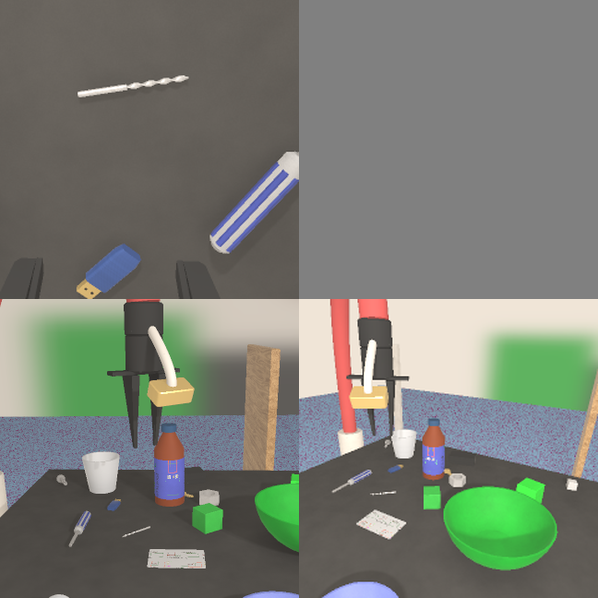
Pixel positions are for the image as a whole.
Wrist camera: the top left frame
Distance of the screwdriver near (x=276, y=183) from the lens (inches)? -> 10.9 in
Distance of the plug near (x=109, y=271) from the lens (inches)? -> 12.2 in
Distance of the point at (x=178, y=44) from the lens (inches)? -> 9.8 in
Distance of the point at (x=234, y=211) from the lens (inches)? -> 11.5 in
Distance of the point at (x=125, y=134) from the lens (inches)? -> 10.7 in
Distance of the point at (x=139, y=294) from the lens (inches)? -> 13.0 in
